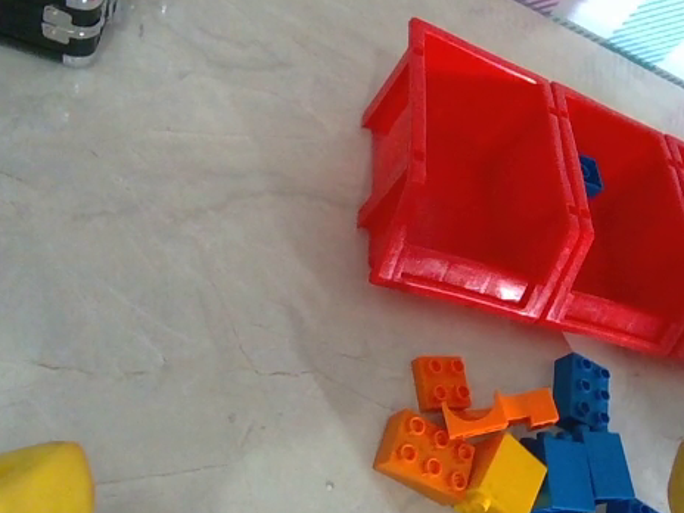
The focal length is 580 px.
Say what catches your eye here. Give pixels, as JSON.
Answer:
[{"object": "blue brick", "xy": [590, 174]}]

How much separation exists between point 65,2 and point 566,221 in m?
0.308

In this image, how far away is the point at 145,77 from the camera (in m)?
0.371

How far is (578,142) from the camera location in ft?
1.504

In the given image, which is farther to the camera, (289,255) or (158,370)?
(289,255)

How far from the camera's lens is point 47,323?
280 mm

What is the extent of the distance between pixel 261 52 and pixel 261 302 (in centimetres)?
20.0

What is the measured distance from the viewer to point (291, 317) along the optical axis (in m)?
0.333

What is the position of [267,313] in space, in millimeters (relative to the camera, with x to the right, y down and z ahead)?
(-41, 32, 329)

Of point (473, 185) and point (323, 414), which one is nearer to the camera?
point (323, 414)

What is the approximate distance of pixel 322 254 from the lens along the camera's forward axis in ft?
1.189

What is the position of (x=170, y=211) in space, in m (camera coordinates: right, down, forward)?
(-0.097, -0.026, 0.334)

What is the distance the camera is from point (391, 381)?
13.40 inches

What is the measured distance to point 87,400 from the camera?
0.890 ft

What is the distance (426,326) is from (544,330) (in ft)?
0.331

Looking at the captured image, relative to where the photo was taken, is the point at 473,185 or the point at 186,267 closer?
the point at 186,267

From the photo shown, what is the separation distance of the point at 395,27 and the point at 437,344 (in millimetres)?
298

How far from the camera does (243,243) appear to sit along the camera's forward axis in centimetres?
34.3
